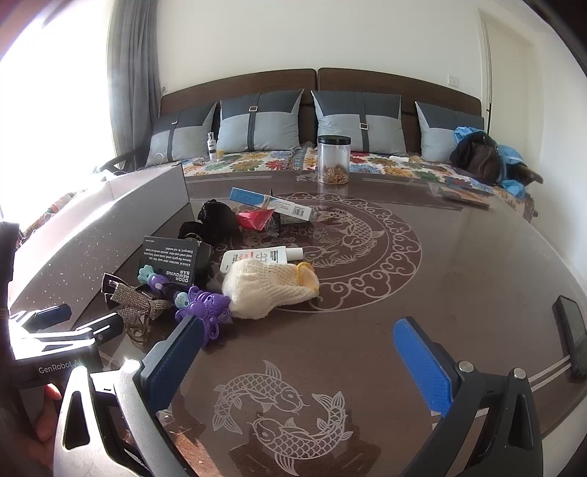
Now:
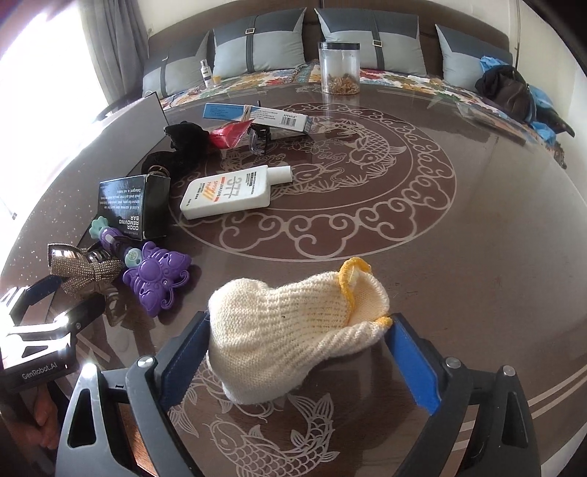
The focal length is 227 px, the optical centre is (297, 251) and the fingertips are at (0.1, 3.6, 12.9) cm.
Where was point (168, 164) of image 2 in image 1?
[202, 234]
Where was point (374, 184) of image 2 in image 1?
[361, 260]
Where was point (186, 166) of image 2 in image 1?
[216, 238]
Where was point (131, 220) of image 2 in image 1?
[180, 273]
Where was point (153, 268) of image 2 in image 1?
[200, 308]
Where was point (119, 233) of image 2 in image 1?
[167, 281]
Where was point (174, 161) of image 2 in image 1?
[207, 232]
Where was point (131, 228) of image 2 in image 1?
[180, 279]
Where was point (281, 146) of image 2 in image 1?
[290, 231]
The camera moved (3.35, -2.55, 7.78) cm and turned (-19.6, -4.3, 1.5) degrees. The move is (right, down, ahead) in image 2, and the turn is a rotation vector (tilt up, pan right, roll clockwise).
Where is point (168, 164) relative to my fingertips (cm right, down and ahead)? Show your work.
Same point in image 1: (202, 234)
Lens distortion: too large to triangulate
Depth by eye ≈ 22.2 cm
Right of the camera ≈ -15.3 cm
Down from the camera ≈ -10.4 cm
Offset = (right, down, depth) - fingertips = (-15.3, -10.4, 22.2) - (0.1, 3.6, 12.9) = (-15.4, -14.0, 9.3) cm
Is that point where the fingertips would close? no
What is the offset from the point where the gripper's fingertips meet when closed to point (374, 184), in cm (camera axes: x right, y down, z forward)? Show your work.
Same point in image 1: (361, 260)
Lens distortion: small
With the camera's turn undone = (361, 260) rotated by (19.6, 4.3, -1.5) degrees = (383, 177)
Disparity in x = 383 - 374 = 9 px, too small to triangulate
Depth by eye ≈ 20.2 cm
Right of the camera ≈ 7.4 cm
Down from the camera ≈ -6.5 cm
Offset = (right, down, depth) - fingertips = (7.4, -6.5, 20.2) - (0.1, 3.6, 12.9) = (7.3, -10.1, 7.3) cm
Is that point where the fingertips would close? no
